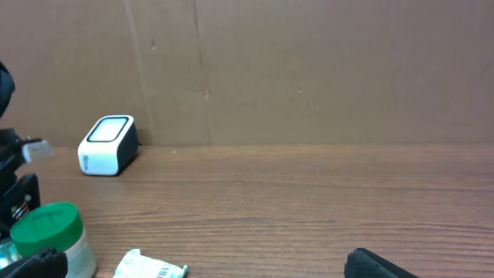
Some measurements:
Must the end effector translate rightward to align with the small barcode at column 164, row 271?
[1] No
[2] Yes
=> 1
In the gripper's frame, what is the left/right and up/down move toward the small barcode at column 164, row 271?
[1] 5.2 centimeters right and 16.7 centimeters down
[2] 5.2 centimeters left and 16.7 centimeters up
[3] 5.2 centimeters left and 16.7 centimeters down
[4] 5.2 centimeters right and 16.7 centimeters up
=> 3
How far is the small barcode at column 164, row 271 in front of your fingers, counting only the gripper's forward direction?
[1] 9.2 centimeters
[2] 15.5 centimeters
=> 2
